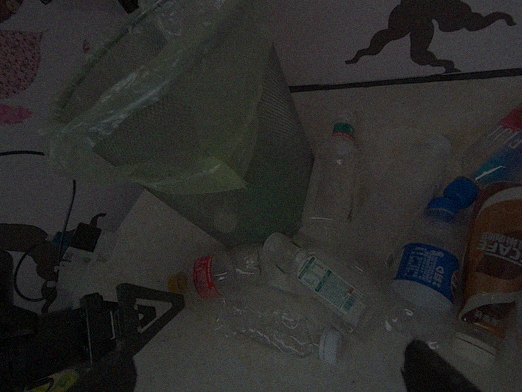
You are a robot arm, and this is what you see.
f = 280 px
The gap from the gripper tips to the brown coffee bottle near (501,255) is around 27.0 centimeters.
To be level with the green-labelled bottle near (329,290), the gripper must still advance 16.5 centimeters.
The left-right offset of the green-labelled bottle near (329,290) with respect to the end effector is 7.0 centimeters to the right.
